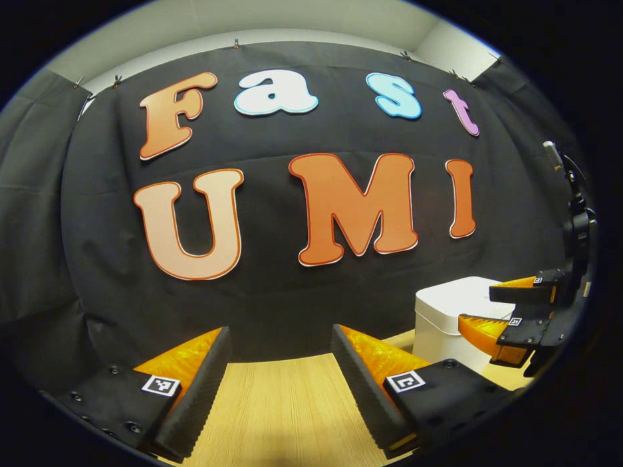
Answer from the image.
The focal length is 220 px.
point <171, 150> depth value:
43.3 centimetres
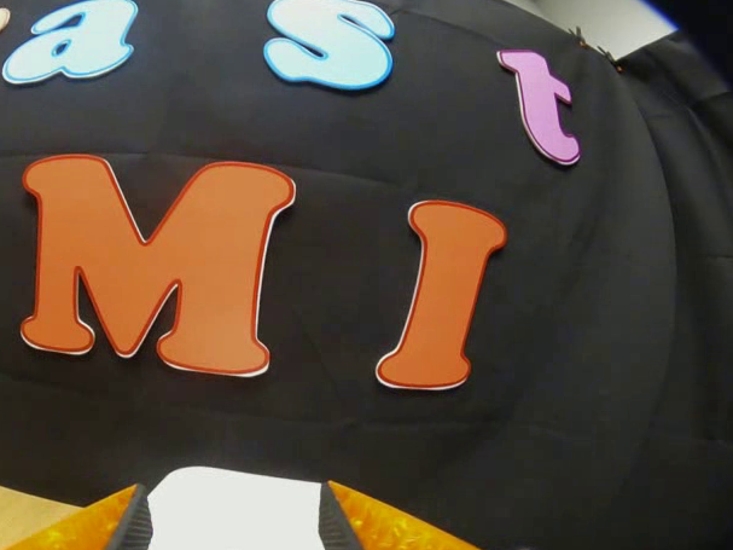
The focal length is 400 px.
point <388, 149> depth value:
50.3 centimetres
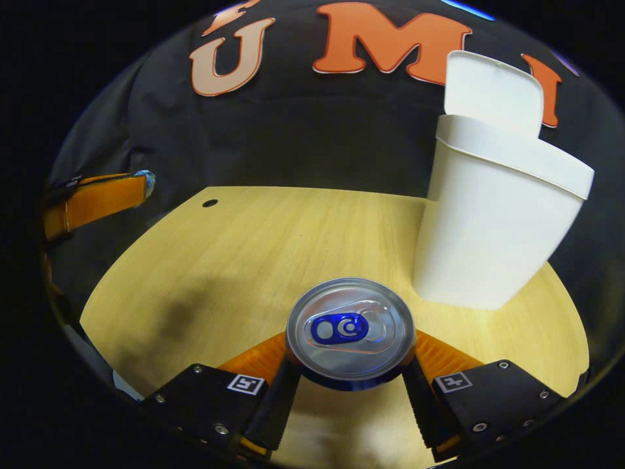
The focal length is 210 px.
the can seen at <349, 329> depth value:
9.6 centimetres
